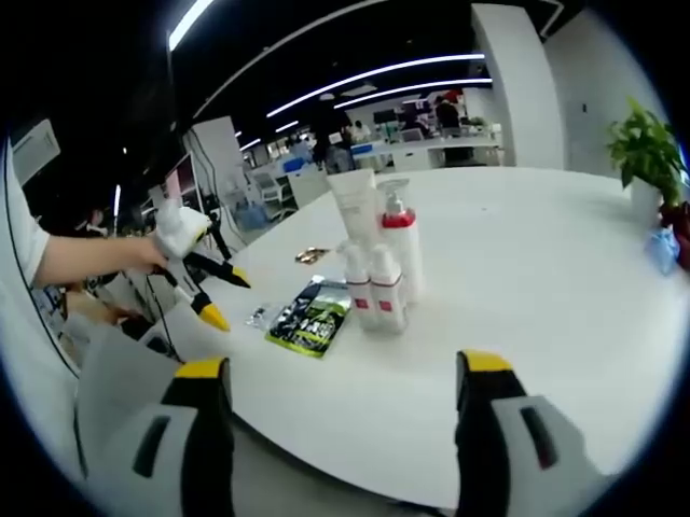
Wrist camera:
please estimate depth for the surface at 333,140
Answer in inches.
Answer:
86.8 inches
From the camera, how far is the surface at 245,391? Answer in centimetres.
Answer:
23.4 centimetres
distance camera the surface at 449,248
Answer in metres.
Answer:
0.389 metres
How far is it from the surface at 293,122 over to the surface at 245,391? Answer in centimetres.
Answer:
538.1 centimetres
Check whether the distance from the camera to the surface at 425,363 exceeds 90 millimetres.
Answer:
Yes
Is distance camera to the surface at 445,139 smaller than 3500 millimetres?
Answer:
Yes
